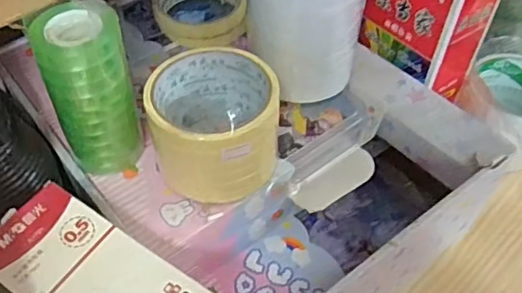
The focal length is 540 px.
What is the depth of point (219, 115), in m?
0.347
